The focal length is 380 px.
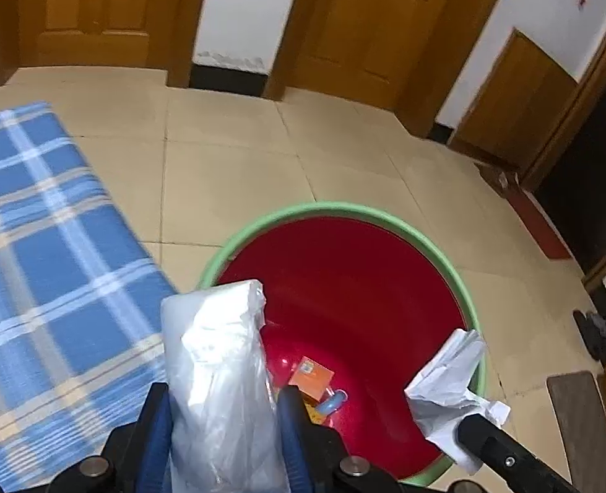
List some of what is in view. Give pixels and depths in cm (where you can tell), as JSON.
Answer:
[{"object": "crumpled clear plastic bag", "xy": [220, 383]}, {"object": "red bucket", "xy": [365, 284], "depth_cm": 39.4}]

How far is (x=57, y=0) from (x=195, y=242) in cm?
142.7

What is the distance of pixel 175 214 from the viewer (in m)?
1.024

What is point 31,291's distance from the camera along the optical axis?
0.169 m

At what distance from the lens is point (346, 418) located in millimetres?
456

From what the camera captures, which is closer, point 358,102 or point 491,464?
point 491,464

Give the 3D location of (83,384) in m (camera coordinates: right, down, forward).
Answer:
(-0.102, 0.064, 0.149)

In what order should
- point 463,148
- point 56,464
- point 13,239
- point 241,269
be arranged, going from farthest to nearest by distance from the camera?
point 463,148 > point 241,269 > point 13,239 > point 56,464

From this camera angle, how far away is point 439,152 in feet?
6.862

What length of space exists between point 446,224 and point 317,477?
1596 millimetres

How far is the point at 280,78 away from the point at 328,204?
5.066 ft

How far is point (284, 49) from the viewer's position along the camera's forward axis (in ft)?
5.161

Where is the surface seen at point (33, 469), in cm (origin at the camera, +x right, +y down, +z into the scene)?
(-11.4, 9.5, 11.2)

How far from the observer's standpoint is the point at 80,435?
13.3cm

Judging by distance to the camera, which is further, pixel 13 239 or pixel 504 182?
pixel 504 182

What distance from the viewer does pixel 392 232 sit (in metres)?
0.347

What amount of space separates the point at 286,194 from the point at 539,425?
116.7 centimetres

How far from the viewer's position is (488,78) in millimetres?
1845
